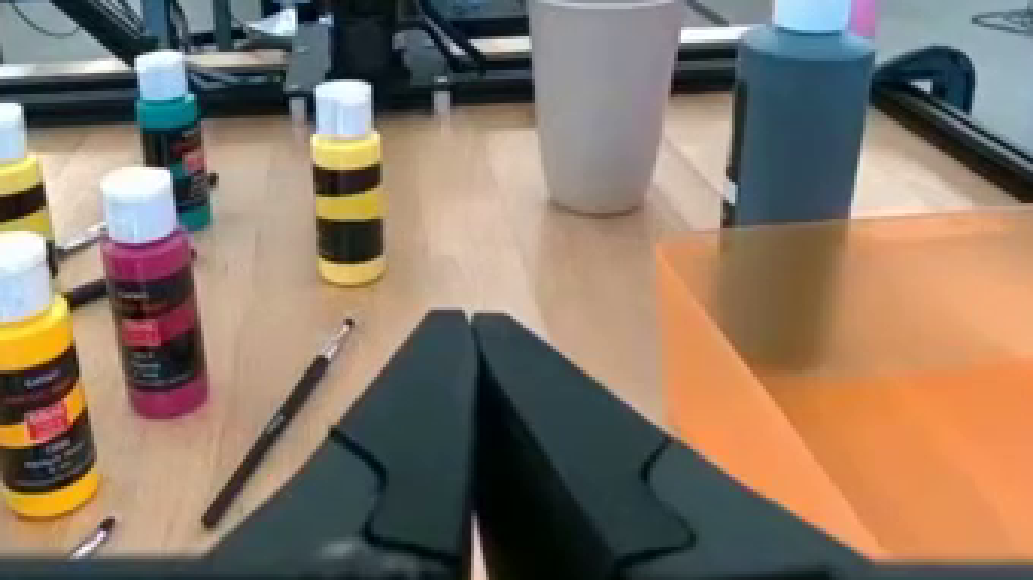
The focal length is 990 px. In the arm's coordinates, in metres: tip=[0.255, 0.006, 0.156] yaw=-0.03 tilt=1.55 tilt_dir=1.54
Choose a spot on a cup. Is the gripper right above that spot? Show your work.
Cup: at (600, 95)
Going straight down, the gripper lands: below the picture
Error right in the picture: about 0.098 m
Error up in the picture: about 0.409 m
Picture right, in the arm's axes = (cos(yaw), sin(yaw)) = (cos(-0.03), sin(-0.03)) = (1.000, -0.030)
Picture up, in the arm's axes = (-sin(yaw), cos(yaw)) = (0.030, 1.000)
Move = error right * picture right + error up * picture up = 0.098 * (1.000, -0.030) + 0.409 * (0.030, 1.000) = (0.110, 0.406) m
New position = tip + move = (0.255, 0.006) + (0.110, 0.406) = (0.365, 0.412) m
Length of the move = sqrt(0.110^2 + 0.406^2) = 0.421 m
Lined up (within 0.02 m)? 0.421 >= 0.02, so no
